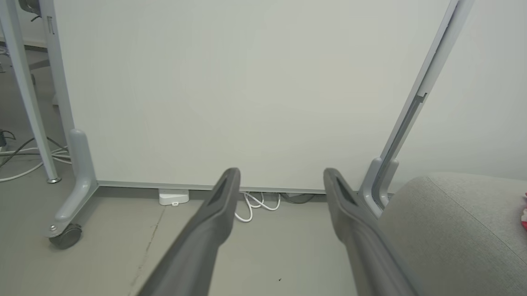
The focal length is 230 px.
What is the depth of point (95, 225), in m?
0.610
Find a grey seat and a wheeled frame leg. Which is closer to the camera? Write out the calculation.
Grey seat: at (466, 247), depth ~ 42.0 cm
Wheeled frame leg: at (62, 232), depth ~ 51.3 cm
Depths: 42.0 < 51.3
Closer to the camera: grey seat
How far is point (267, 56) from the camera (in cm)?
58.4
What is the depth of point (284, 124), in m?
0.692
